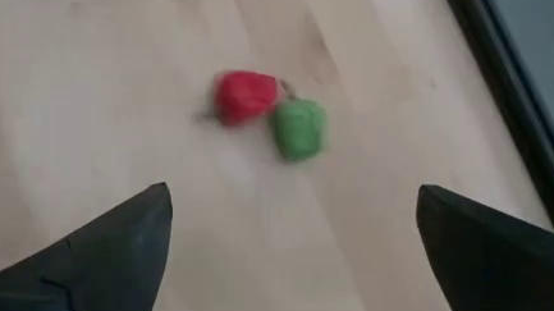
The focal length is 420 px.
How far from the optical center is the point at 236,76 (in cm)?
21.6

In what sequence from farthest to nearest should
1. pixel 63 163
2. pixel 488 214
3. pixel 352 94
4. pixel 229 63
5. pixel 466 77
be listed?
pixel 466 77 > pixel 352 94 > pixel 229 63 > pixel 63 163 > pixel 488 214

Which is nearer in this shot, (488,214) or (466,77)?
(488,214)

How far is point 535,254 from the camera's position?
74 mm

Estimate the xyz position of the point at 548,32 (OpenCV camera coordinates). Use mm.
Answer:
(1067, -485, 1657)

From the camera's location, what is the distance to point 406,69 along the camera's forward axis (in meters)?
0.28

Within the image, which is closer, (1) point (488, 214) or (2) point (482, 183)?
(1) point (488, 214)

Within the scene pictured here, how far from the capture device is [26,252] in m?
0.19

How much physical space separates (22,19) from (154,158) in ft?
0.32

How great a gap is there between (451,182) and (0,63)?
0.879ft

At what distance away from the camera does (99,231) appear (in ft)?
0.24

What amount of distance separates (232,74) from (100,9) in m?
0.08

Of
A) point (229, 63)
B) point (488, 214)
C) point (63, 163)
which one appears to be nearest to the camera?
point (488, 214)

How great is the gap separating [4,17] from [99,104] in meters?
0.07

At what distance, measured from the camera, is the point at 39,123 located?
19.7cm

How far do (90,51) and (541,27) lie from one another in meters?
1.89

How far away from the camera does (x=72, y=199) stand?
0.647 feet

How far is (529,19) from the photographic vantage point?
163.6 centimetres

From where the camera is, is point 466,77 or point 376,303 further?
point 466,77

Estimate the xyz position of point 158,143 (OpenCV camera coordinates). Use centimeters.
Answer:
(-6.3, -0.6, 21.5)

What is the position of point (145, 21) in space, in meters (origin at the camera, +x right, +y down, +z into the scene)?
(-0.073, -0.075, 0.224)

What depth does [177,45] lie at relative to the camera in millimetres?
228
